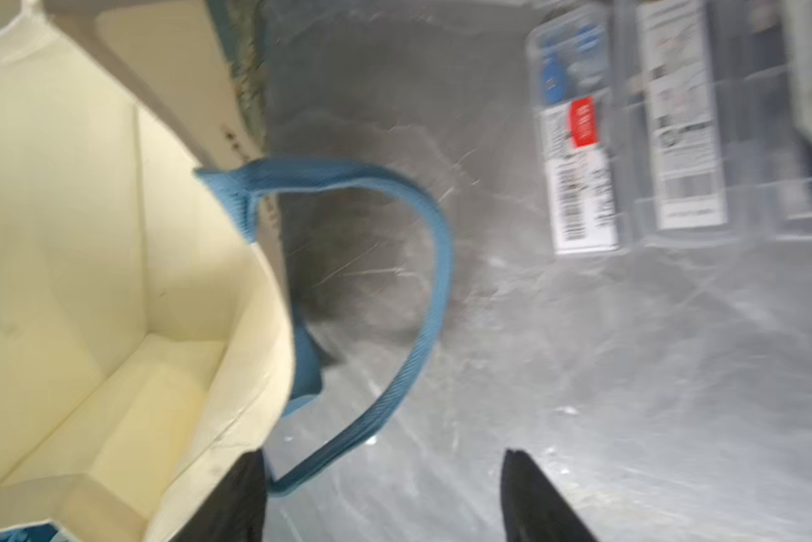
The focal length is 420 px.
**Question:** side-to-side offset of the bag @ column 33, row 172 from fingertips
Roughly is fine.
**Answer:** Left: 22 cm.

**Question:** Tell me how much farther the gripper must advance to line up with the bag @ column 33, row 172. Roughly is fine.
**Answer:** 19 cm.

